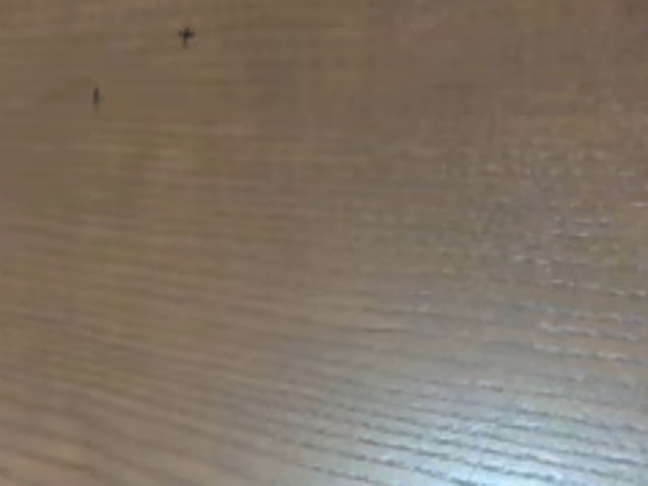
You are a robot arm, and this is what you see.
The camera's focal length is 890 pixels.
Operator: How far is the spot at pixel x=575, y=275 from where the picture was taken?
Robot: Approximately 21.4cm.
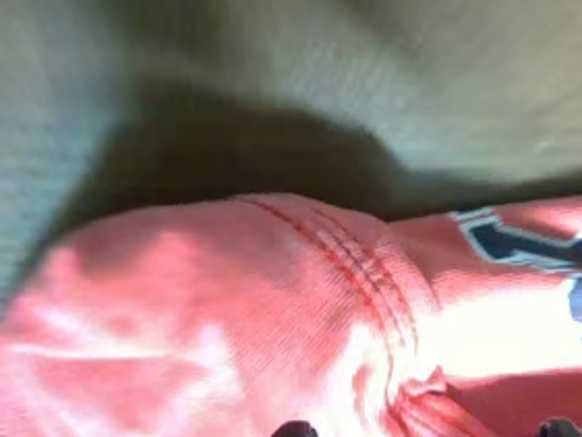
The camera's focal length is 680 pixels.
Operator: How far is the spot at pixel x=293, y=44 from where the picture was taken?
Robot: Approximately 15.2cm.
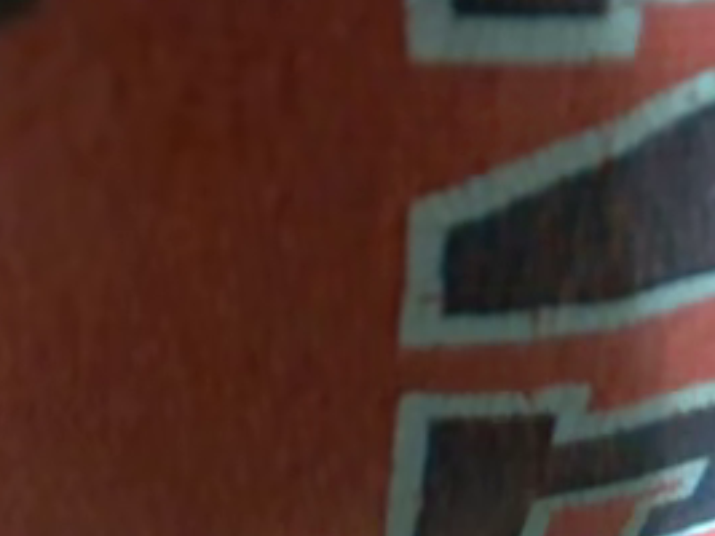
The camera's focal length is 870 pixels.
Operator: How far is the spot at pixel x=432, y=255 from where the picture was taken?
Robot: Approximately 5.9cm.
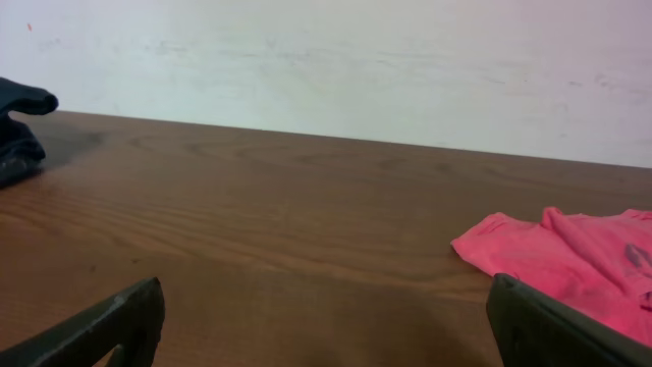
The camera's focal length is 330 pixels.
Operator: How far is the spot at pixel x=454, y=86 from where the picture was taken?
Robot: Approximately 51.9cm.
